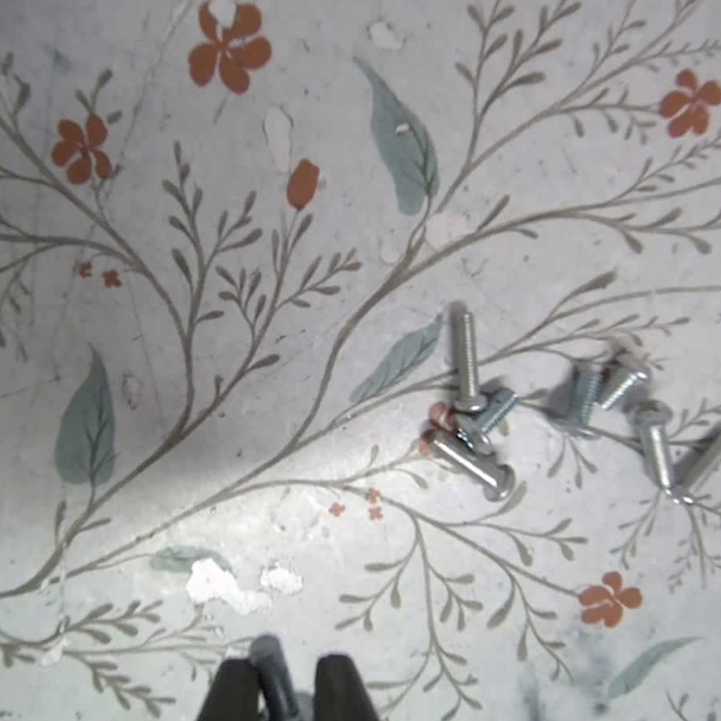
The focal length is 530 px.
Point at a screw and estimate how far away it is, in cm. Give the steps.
Pixel: (488, 474)
Endpoints: (443, 432), (510, 493)
Size in pixels = sqrt((510 - 443)^2 + (493 - 432)^2) = 91 px
True size: about 2.3 cm
Distance from the camera = focal length * true size / size in pixels = 530 * 2.3 / 91 = 13.4 cm
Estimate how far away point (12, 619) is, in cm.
13.4
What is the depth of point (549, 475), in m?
0.14
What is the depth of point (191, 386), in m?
0.12
